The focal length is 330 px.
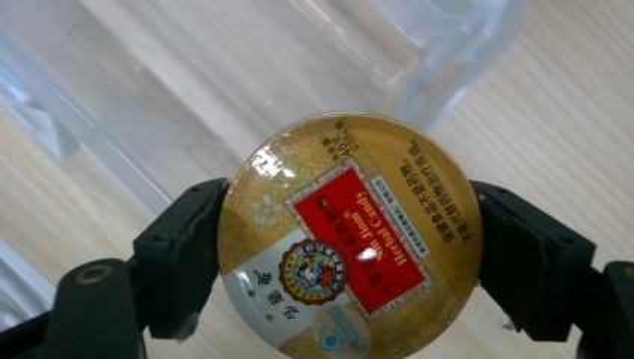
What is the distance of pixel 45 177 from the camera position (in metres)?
0.232

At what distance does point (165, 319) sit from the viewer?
0.219 feet

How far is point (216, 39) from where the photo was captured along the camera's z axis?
23.6 centimetres

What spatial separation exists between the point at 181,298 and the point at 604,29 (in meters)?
0.340

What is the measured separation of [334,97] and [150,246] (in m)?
0.197

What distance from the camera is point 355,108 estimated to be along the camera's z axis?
24.1cm

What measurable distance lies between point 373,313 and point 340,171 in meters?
0.034

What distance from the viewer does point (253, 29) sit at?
0.237 m

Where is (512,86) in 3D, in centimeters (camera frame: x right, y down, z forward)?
(15.0, -7.2, 24.6)

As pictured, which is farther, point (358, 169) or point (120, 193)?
point (120, 193)

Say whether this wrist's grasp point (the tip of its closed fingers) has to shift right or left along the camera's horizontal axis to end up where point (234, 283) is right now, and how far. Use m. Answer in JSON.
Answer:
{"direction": "left", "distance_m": 0.028}

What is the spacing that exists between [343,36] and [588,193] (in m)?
0.224

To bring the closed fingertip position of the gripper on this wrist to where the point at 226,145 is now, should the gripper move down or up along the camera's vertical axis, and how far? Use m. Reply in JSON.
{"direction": "up", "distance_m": 0.033}

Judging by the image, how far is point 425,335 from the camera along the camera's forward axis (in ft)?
0.251

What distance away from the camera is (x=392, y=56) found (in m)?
0.242

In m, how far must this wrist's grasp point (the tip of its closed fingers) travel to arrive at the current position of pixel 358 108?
0.144

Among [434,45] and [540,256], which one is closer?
[540,256]

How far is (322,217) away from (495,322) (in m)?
0.243

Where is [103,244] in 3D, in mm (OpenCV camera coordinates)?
(-154, 47, 234)

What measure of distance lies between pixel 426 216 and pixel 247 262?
0.042 m

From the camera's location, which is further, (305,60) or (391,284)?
(305,60)

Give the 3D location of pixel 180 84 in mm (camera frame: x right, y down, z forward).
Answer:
(-98, -70, 235)

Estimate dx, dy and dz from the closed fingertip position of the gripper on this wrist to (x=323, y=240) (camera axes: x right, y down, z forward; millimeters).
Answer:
(-7, 5, -39)

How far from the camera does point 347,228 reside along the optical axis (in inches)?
2.89

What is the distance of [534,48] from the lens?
246 millimetres
